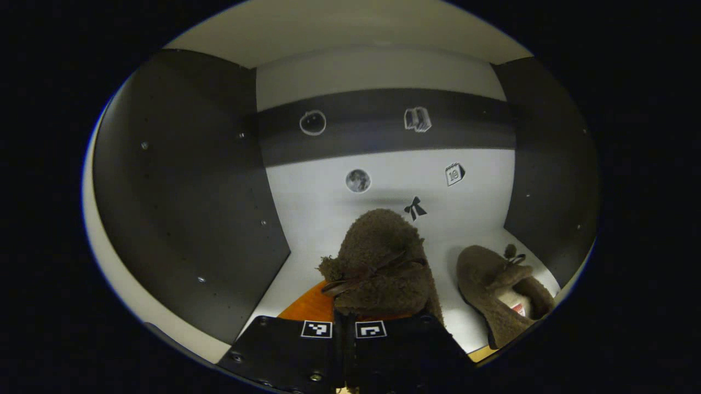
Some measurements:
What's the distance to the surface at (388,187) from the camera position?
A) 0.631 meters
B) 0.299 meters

B)

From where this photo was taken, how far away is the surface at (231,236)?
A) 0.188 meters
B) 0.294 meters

A)

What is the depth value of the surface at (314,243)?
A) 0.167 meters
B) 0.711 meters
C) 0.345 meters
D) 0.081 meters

C)

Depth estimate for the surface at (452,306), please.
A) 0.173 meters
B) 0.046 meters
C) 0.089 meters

A)

